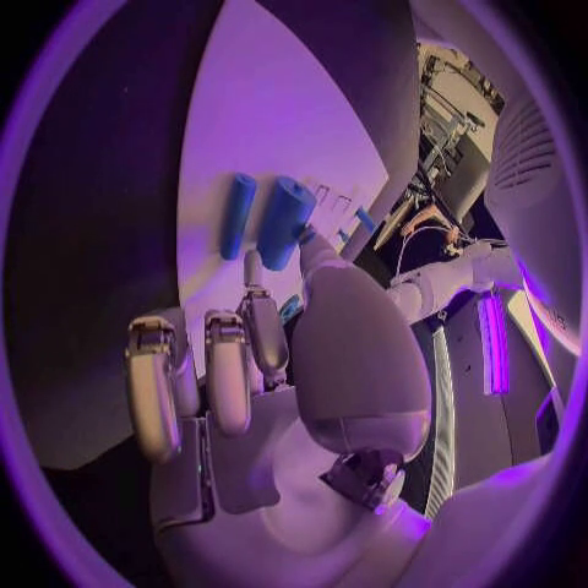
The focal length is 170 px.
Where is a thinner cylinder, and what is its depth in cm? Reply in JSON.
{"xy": [239, 214], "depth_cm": 9.3}
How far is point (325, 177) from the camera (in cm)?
14.9
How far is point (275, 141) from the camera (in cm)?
8.9
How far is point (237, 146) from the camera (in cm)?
7.6
